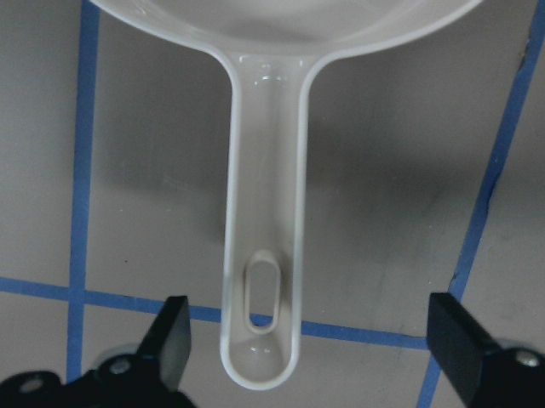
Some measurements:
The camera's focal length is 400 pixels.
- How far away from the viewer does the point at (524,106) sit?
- 22.7cm
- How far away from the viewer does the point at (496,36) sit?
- 21.7cm
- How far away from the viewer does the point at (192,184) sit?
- 23.5cm
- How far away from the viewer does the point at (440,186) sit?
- 23.7cm
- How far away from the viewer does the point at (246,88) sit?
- 16.3cm
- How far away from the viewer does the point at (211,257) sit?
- 24.6cm
